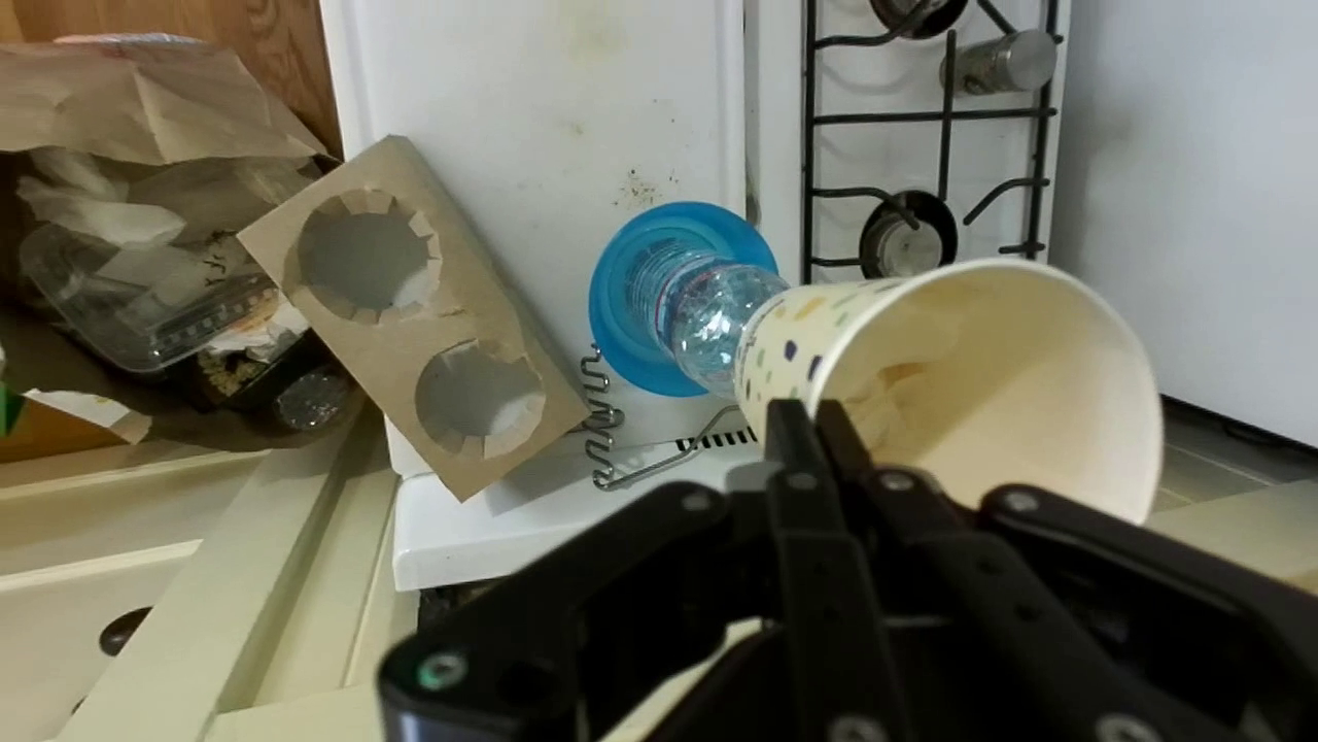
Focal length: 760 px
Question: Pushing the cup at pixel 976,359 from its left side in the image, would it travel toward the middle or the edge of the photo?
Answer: the edge

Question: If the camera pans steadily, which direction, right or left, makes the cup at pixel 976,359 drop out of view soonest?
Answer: left

